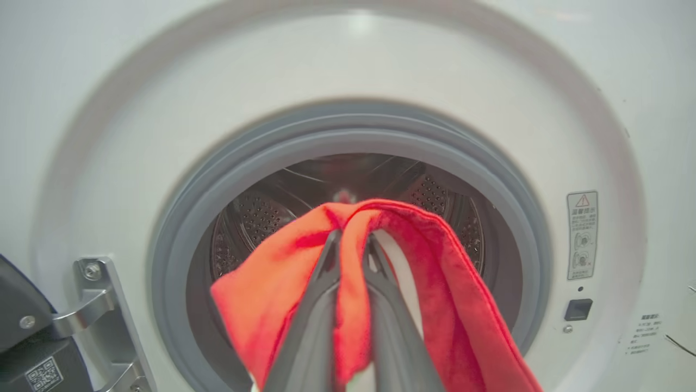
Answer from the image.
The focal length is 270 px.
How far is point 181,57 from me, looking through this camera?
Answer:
Approx. 5.7 inches
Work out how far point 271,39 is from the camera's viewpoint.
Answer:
Approx. 6.0 inches
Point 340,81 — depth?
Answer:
Approx. 6.2 inches
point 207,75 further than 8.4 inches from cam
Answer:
No
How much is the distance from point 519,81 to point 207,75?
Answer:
Approx. 7.7 inches
